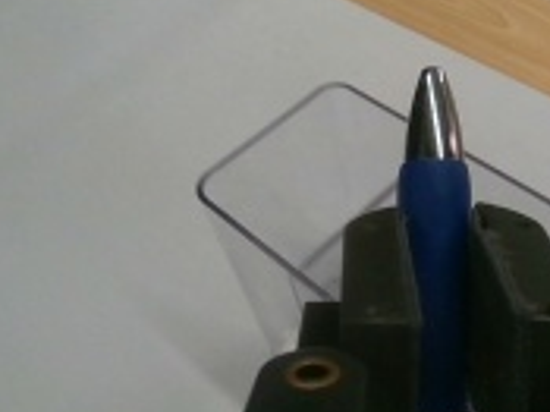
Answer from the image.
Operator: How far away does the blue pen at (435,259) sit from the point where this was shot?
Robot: About 9.5 cm
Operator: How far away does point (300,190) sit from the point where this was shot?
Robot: About 23.1 cm
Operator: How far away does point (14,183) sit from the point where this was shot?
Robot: About 37.5 cm
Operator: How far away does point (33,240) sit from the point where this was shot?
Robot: About 34.6 cm
